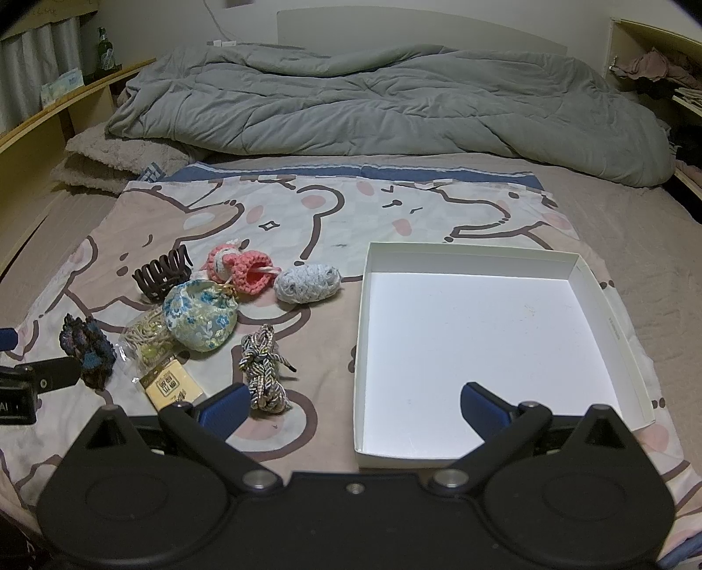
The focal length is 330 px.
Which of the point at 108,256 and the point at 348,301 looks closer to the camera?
the point at 348,301

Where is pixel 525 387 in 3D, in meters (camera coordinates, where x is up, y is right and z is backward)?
(-0.091, 0.183, -0.317)

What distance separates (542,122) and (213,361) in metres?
0.972

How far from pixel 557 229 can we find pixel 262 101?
30.18 inches

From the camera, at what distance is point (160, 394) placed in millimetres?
289

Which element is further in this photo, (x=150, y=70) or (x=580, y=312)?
(x=150, y=70)

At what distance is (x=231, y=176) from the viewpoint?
0.652 m

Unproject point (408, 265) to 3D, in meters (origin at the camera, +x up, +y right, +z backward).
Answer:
(0.053, 0.066, -0.432)

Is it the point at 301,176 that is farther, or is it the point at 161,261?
the point at 301,176

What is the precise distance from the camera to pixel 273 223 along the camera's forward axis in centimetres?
52.3

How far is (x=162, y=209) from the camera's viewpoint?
0.572 metres

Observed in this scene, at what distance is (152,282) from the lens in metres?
0.388

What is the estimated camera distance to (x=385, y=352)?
35.6cm

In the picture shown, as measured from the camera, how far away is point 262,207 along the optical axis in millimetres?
553

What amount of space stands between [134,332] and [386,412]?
0.316 metres

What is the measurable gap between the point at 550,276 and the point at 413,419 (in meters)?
0.305

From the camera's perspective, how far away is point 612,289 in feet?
1.268

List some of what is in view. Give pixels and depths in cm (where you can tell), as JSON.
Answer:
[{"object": "braided cord", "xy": [262, 370]}, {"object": "white box", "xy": [615, 333], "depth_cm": 30.9}]
